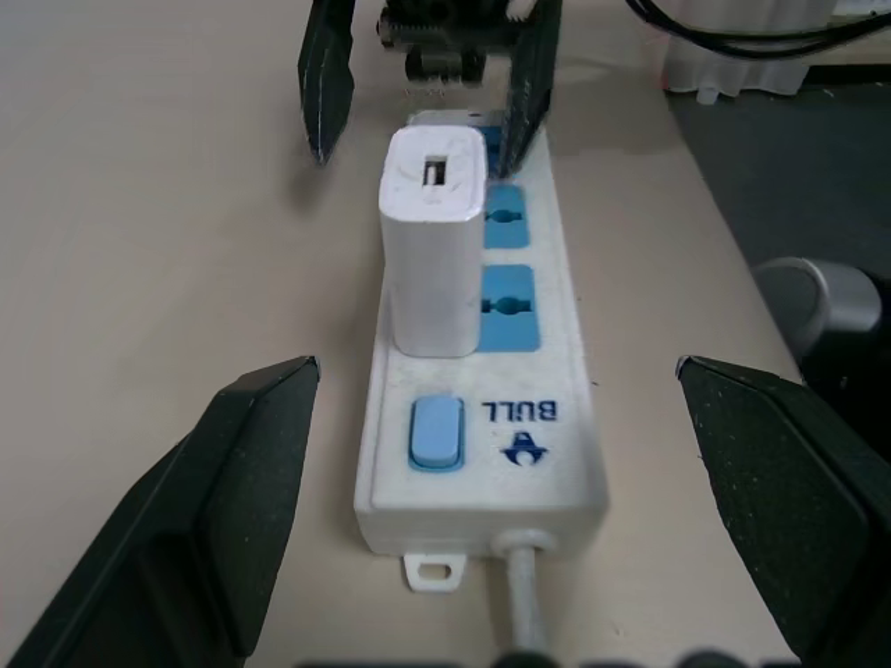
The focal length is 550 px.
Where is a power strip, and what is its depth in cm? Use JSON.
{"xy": [521, 483], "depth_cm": 12.3}
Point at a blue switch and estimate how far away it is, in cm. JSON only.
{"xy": [437, 414], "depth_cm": 13.1}
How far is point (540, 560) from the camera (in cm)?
14.5
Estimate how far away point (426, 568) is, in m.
0.14
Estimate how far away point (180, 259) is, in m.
0.21
